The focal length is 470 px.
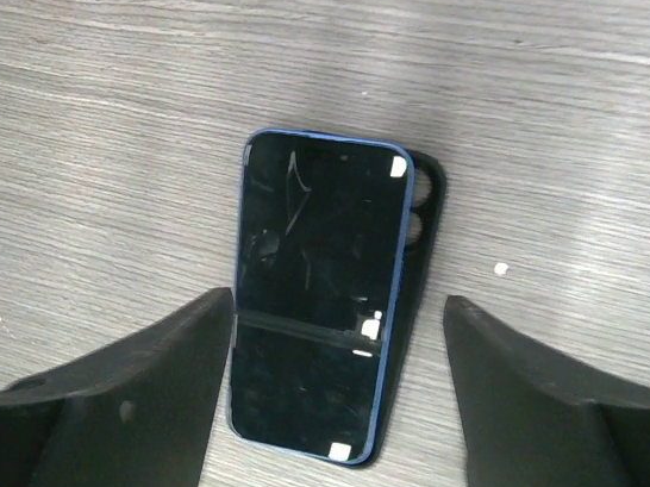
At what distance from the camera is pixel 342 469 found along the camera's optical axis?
23.2cm

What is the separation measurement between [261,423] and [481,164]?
152 mm

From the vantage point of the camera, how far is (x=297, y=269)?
7.83 inches

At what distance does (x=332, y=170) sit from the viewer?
7.49 inches

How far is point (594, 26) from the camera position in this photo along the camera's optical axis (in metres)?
0.174

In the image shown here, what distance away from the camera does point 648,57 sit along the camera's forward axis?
17.1 cm

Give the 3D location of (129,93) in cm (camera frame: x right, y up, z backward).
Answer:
(-9.4, 7.2, -22.9)

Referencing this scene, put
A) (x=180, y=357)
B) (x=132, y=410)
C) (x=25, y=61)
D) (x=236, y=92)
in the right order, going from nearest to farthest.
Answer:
1. (x=132, y=410)
2. (x=180, y=357)
3. (x=236, y=92)
4. (x=25, y=61)

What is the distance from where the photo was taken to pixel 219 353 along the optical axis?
5.49 inches

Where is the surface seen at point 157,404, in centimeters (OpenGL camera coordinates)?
(-3.4, -3.2, -9.4)

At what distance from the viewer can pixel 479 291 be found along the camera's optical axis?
7.91 inches

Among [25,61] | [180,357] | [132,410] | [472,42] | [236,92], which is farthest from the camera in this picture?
[25,61]

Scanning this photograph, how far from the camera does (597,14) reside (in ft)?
0.567

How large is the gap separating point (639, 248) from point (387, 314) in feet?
0.346

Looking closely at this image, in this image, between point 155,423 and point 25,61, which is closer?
point 155,423

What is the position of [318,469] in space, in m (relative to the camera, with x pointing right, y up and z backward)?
(-0.003, -0.116, -0.236)

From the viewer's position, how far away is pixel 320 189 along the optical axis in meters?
0.193

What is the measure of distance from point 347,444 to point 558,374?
14.7 cm

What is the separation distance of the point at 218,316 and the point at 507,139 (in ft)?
0.438

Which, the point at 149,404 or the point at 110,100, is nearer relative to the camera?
the point at 149,404

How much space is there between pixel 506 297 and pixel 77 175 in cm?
21.8

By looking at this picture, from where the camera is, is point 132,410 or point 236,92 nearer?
point 132,410

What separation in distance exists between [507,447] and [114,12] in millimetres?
242
